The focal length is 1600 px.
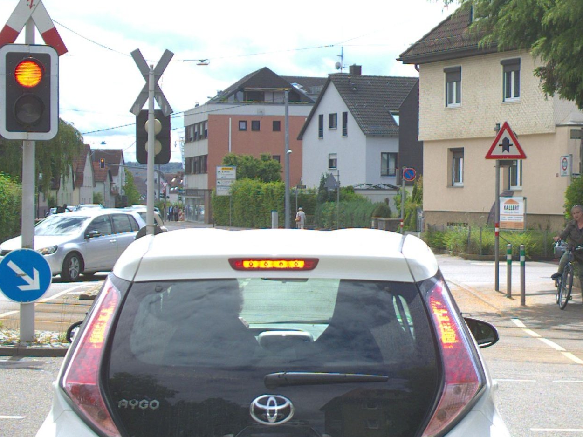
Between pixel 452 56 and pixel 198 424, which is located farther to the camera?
pixel 452 56

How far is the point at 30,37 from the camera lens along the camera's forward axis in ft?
56.6

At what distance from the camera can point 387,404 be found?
16.3 ft

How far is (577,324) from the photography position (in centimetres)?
2373

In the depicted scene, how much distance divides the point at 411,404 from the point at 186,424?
703 mm

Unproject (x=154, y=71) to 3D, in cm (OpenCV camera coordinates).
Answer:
(-255, -270, 2980)

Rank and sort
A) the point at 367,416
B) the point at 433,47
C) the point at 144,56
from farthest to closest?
the point at 433,47 → the point at 144,56 → the point at 367,416

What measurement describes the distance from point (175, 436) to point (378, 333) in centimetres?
72

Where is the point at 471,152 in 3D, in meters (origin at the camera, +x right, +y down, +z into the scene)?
(6.39, -2.33, 56.40)

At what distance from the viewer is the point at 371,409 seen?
4940mm

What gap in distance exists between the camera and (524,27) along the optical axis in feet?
87.9

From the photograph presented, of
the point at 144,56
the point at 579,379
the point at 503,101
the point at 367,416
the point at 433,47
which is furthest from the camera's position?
the point at 433,47

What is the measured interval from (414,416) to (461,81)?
52.3 meters

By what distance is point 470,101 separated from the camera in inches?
2205

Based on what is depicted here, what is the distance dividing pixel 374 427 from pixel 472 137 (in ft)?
168

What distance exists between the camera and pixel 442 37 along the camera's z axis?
190ft

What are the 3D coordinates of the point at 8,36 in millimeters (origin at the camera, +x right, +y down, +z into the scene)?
(-2981, -1909, 16970)

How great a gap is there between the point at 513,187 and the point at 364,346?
160ft

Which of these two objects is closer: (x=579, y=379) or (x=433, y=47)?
(x=579, y=379)

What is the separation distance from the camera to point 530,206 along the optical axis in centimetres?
4996

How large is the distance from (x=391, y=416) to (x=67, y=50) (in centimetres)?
1298

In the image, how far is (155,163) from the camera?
30.1m

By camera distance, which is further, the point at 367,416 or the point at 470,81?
the point at 470,81
